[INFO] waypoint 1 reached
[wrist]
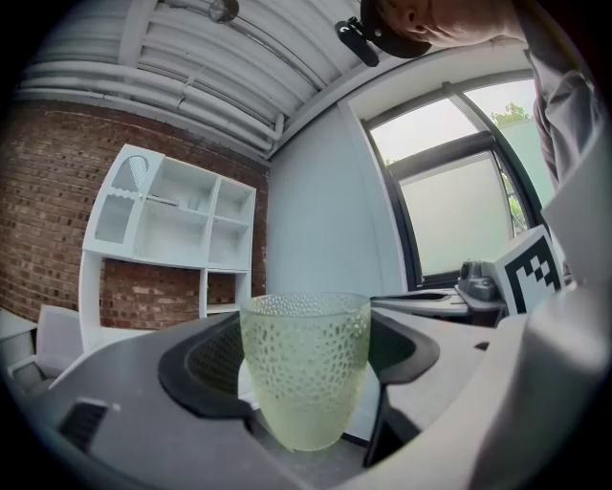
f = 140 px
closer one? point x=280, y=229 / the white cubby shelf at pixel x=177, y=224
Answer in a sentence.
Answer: Of the two, point x=280, y=229 and the white cubby shelf at pixel x=177, y=224, the one nearest the camera is the white cubby shelf at pixel x=177, y=224.
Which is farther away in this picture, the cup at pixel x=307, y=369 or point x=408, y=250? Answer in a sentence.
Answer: Depth comparison of the cup at pixel x=307, y=369 and point x=408, y=250: the farther is point x=408, y=250.
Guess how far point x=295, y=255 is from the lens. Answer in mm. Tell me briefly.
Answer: The estimated depth of point x=295, y=255 from the camera is 1124mm.
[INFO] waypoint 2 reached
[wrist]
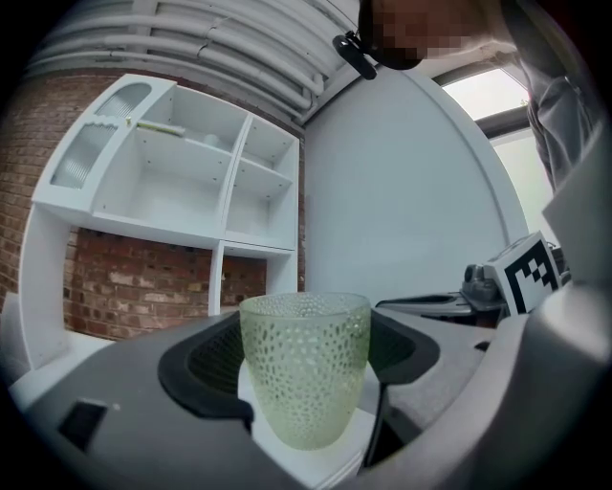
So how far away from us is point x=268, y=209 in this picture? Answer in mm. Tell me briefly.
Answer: The depth of point x=268, y=209 is 792mm.
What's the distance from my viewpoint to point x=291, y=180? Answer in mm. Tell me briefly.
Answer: From the viewpoint of this photo, point x=291, y=180 is 634mm away.
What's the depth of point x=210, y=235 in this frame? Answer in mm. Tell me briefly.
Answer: In this image, the depth of point x=210, y=235 is roughly 379mm.
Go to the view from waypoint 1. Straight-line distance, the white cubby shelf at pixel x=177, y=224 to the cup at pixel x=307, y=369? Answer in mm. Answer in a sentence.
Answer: Measured in 3D, the distance from the white cubby shelf at pixel x=177, y=224 to the cup at pixel x=307, y=369 is 1192mm.
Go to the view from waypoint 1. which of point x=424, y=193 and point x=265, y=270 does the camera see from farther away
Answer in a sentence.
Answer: Between point x=265, y=270 and point x=424, y=193, the one that lies farther from the camera is point x=265, y=270.
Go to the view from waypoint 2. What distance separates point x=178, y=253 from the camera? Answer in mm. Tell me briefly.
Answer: The estimated depth of point x=178, y=253 from the camera is 523mm.
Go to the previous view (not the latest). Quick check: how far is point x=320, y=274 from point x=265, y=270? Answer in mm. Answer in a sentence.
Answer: The segment joining point x=320, y=274 and point x=265, y=270 has a length of 661mm.
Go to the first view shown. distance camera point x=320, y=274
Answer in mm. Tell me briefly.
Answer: Point x=320, y=274 is at a depth of 933mm.
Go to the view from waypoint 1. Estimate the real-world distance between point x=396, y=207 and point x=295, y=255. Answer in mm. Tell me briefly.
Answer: The distance from point x=396, y=207 to point x=295, y=255 is 813mm.
